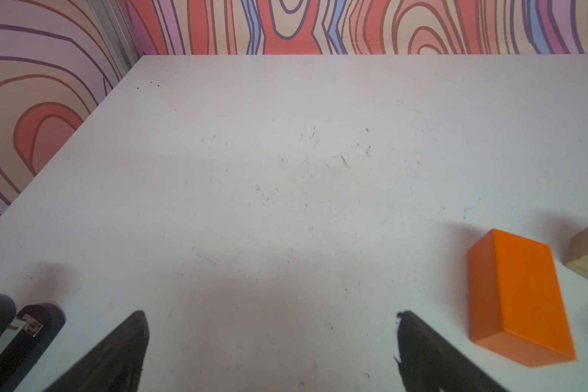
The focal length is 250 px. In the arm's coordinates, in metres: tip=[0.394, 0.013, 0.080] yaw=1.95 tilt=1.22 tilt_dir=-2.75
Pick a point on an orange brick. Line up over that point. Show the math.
Orange brick: at (518, 296)
Going straight down, the gripper lands at: (272, 362)
Offset right in the picture: about 0.131 m
Offset up in the picture: about 0.020 m
Picture right, in the arm's axes = (cos(yaw), sin(yaw)) = (cos(1.95), sin(1.95)) = (-0.370, 0.929)
Picture up, in the arm's axes = (-sin(yaw), cos(yaw)) = (-0.929, -0.370)
Move = offset right * picture right + offset up * picture up = 0.131 * (-0.370, 0.929) + 0.020 * (-0.929, -0.370) = (-0.067, 0.114) m
Goal = tip + move = (0.394, 0.013) + (-0.067, 0.114) = (0.327, 0.127) m
Distance to move = sqrt((-0.067)^2 + 0.114^2) = 0.132 m
Already lined up (within 0.02 m)? 0.132 >= 0.02, so no
